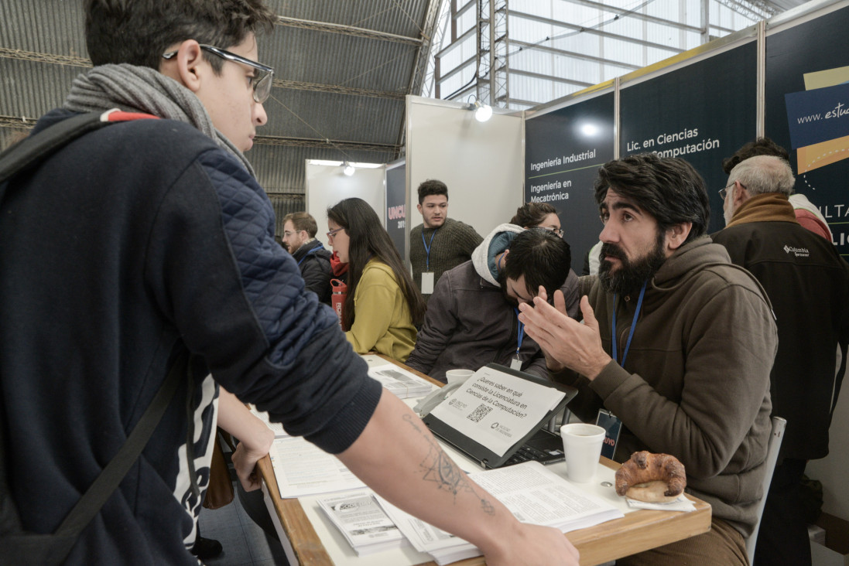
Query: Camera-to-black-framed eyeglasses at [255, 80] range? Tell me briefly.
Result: 0.87 meters from the camera.
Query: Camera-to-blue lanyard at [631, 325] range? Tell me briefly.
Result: 1.48 meters from the camera.
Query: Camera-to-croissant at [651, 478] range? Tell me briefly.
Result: 1.09 meters from the camera.
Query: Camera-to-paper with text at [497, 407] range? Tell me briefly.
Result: 1.32 meters from the camera.
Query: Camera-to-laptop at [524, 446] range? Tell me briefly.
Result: 1.29 meters from the camera.
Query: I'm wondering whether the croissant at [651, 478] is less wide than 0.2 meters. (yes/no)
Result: yes
